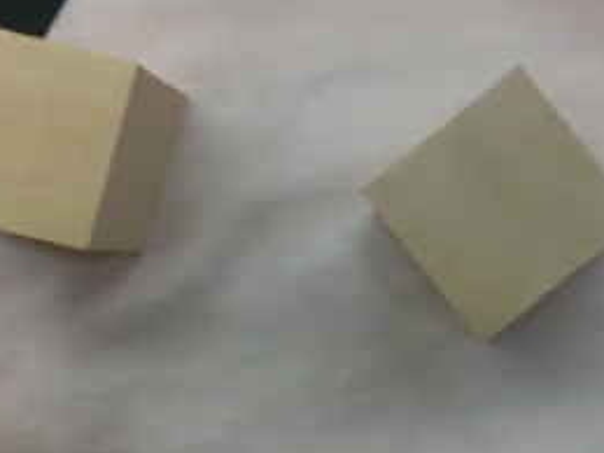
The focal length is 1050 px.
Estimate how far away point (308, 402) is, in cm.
36.8
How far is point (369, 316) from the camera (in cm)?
36.7
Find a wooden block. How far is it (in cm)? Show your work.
Pixel: (45, 131)
Edges: (19, 234), (68, 47)
Apparent size = sqrt((68 - 19)**2 + (234 - 47)**2) = 193 px
True size ~ 5.8 cm
Distance from the camera = focal length * true size / apparent size = 1050 * 5.8 / 193 = 31.6 cm
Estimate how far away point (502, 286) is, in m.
0.306
